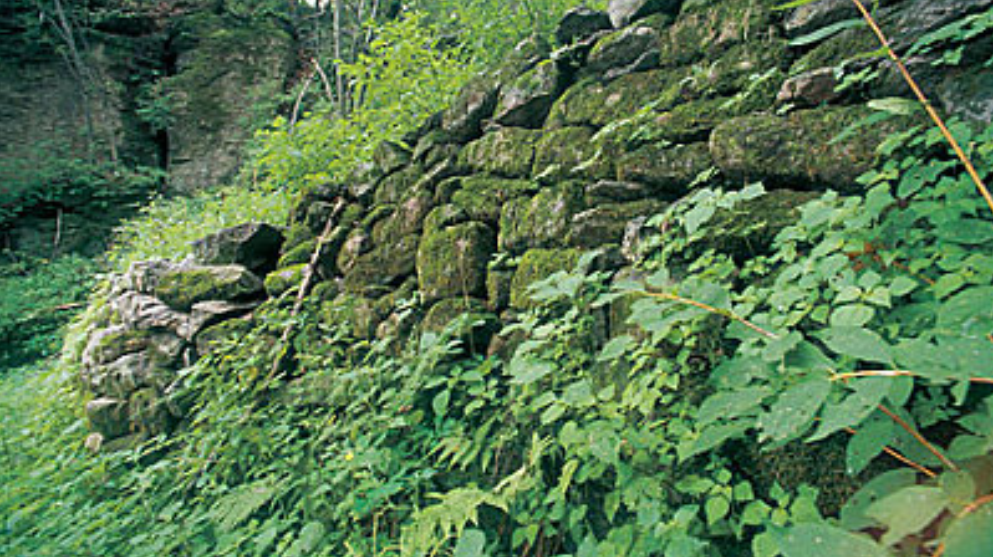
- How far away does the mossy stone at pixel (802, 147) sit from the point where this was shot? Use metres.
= 1.23
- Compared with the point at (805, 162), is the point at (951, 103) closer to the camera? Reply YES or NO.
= YES
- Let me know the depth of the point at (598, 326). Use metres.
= 1.35
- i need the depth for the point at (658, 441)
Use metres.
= 1.01
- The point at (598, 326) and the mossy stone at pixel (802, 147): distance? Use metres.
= 0.67
